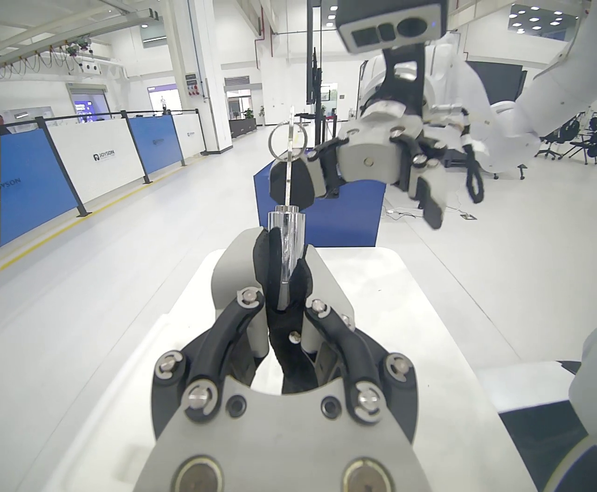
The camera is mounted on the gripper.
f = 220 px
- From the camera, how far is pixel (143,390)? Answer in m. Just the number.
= 0.326
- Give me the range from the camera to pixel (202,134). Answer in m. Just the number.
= 5.655
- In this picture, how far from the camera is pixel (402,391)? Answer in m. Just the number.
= 0.064
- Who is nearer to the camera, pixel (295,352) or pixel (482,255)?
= pixel (295,352)
